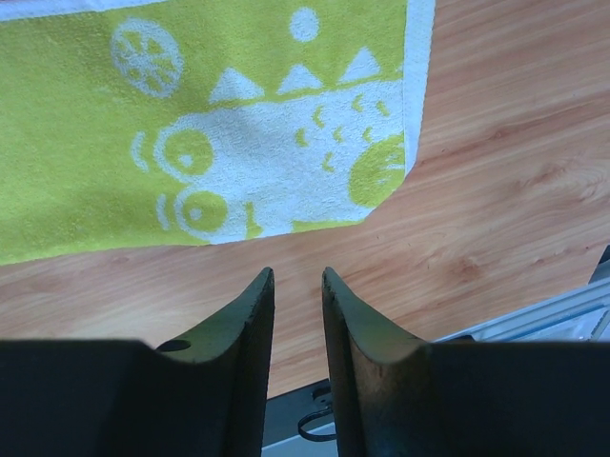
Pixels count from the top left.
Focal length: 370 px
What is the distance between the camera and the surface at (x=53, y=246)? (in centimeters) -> Approximately 19.9 centimeters.
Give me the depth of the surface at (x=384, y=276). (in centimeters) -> Roughly 31.6 centimeters.
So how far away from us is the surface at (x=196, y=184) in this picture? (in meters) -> I'd estimate 0.203 meters.
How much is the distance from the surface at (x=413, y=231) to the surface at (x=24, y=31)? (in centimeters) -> Close to 25.7 centimeters.
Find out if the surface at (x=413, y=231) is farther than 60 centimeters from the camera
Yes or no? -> No.
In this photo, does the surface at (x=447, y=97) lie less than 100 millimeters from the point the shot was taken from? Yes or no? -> No.
